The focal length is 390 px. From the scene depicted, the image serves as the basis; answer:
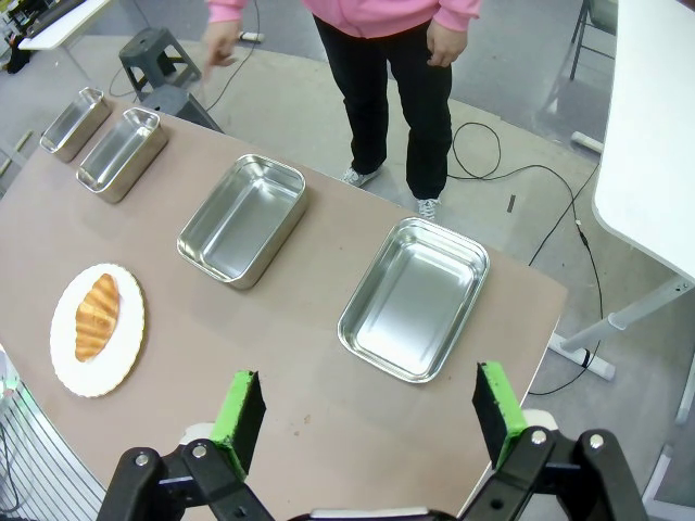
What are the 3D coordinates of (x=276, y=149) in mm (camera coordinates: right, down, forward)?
(-348, -577, 1817)

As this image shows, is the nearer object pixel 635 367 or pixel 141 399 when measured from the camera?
pixel 141 399

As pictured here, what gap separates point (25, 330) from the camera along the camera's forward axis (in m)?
0.57

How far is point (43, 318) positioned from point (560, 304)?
33.78 inches

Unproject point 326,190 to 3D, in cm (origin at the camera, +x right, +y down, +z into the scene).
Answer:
(-3.3, -11.6, 57.7)

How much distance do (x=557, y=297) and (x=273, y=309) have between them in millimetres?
384

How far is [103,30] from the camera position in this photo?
106.79 inches

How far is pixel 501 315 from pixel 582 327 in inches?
42.31

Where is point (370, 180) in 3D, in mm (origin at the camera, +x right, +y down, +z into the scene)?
(97, -377, 1657)

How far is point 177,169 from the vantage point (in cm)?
64.2

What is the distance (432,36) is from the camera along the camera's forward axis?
737mm

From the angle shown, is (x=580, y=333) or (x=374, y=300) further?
(x=580, y=333)

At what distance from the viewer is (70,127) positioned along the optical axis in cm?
75.4

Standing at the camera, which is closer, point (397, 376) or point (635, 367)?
point (397, 376)

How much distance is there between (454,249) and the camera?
0.48 metres

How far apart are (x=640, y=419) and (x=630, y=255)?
2.224 feet

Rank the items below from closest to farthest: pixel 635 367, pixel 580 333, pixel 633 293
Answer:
1. pixel 580 333
2. pixel 635 367
3. pixel 633 293

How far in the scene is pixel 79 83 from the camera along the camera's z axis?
7.758 feet

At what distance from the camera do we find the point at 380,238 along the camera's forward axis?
1.760 ft

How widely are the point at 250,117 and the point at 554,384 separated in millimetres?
1887

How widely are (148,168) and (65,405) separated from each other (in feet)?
1.49

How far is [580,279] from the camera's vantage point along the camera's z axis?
1.35 metres

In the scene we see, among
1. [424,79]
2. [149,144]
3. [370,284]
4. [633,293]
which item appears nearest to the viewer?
[370,284]
